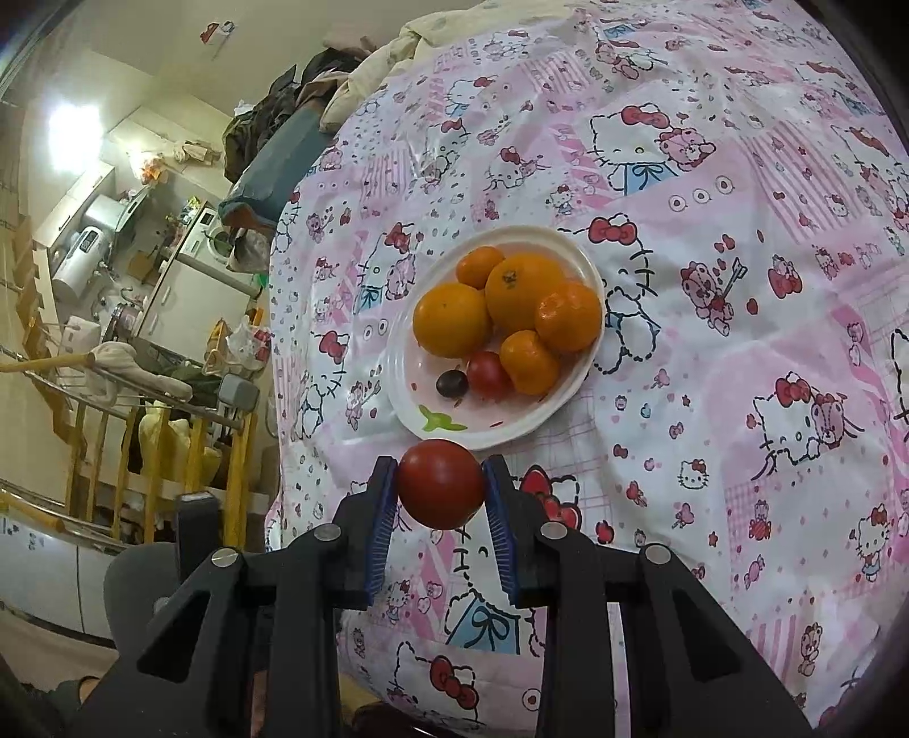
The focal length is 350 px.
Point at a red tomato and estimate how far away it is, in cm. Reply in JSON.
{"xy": [487, 373], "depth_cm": 25.1}
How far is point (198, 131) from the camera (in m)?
1.982
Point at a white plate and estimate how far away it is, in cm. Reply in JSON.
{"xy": [516, 414], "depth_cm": 23.8}
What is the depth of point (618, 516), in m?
0.168
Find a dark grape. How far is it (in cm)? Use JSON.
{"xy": [452, 384], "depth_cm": 28.1}
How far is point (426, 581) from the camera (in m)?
0.232
